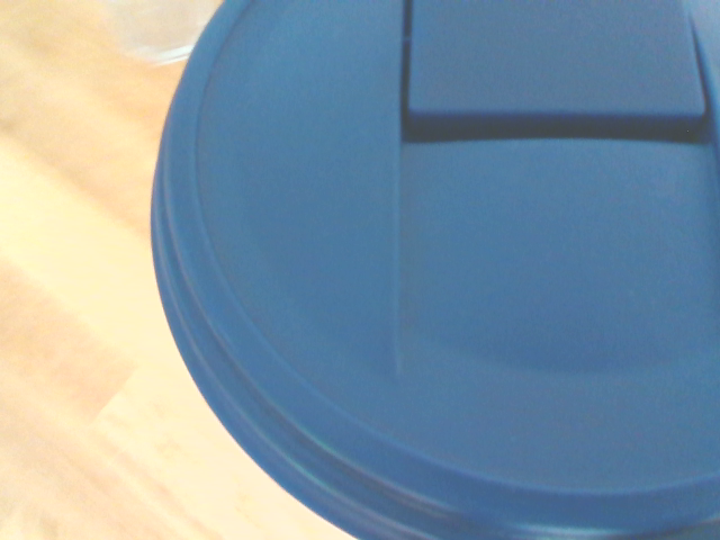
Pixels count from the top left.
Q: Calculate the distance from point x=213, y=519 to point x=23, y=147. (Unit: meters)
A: 0.244 m
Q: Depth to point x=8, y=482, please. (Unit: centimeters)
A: 37.5 cm
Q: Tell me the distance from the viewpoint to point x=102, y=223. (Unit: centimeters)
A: 40.7 cm
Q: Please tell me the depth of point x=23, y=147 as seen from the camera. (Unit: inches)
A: 16.1 in
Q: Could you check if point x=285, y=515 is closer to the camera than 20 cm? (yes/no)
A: no
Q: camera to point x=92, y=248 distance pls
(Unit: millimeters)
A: 403 mm
